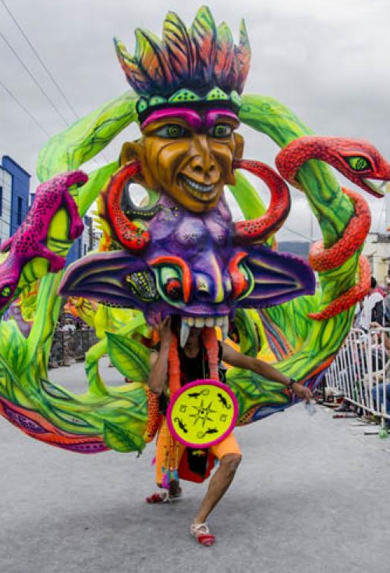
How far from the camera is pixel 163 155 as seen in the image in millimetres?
3588

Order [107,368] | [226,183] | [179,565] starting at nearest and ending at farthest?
[179,565], [226,183], [107,368]

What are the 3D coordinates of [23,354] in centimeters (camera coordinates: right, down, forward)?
(-101, 40, 365)

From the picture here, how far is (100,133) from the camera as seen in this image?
394 centimetres

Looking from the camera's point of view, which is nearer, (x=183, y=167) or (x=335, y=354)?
(x=183, y=167)

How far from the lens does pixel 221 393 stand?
3.61 m

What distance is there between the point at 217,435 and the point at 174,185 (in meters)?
1.49

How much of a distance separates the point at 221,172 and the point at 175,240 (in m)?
0.51

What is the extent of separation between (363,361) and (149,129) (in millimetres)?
5252

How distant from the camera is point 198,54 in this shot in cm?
348

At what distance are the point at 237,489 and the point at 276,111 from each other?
2723 mm

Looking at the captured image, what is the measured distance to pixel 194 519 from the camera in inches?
147

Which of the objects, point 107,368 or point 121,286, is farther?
point 107,368

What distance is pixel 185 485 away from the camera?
4.84 metres

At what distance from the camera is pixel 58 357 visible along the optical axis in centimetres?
1625

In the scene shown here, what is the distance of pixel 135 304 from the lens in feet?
12.4

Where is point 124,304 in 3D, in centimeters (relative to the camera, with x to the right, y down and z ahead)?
(-43, 11, 376)

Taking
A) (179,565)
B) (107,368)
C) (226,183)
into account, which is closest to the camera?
(179,565)

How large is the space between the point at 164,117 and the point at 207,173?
40 cm

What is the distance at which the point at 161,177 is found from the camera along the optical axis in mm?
3646

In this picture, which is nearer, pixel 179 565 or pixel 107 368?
pixel 179 565

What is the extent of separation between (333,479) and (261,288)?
6.30 feet

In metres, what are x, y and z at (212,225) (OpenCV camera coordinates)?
(0.10, -0.36, 3.70)
